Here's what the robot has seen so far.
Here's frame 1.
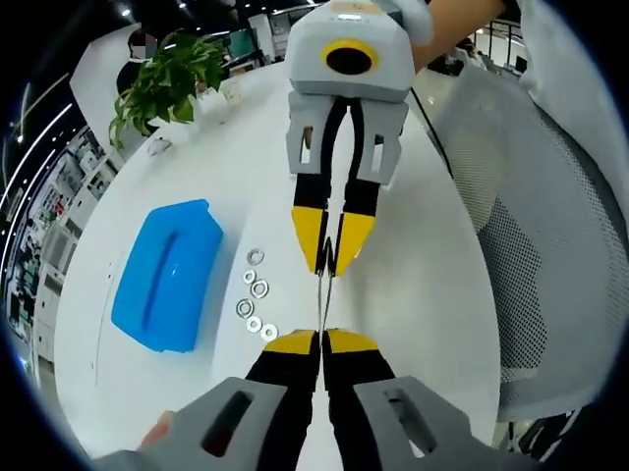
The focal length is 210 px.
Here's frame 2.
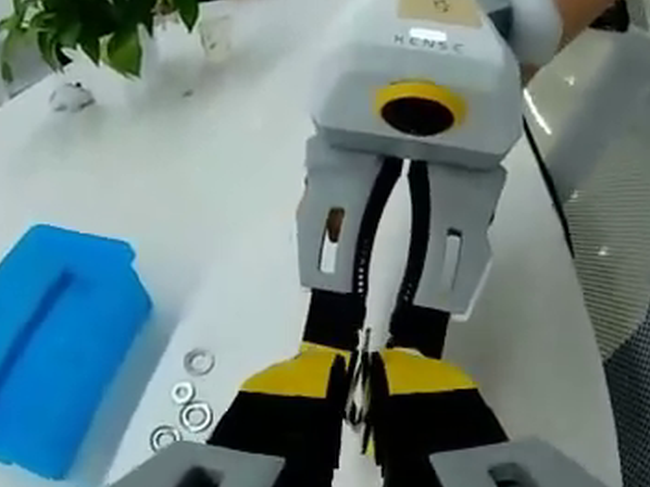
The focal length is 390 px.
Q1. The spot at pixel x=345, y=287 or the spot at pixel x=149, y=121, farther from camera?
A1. The spot at pixel x=149, y=121.

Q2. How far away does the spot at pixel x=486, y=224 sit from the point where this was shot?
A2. 147 mm.

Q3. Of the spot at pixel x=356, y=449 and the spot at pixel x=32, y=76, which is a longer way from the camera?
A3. The spot at pixel x=32, y=76.

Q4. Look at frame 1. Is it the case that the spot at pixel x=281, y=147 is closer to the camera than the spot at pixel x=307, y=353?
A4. No.

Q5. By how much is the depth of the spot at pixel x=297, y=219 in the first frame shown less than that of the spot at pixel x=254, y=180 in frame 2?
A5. 229 mm.

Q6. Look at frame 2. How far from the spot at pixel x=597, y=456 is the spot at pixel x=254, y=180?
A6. 351 mm.

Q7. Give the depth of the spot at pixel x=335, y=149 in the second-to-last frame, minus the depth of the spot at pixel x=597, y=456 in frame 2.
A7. 151 mm.

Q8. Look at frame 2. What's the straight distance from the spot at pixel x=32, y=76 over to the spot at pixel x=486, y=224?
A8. 2596 mm.

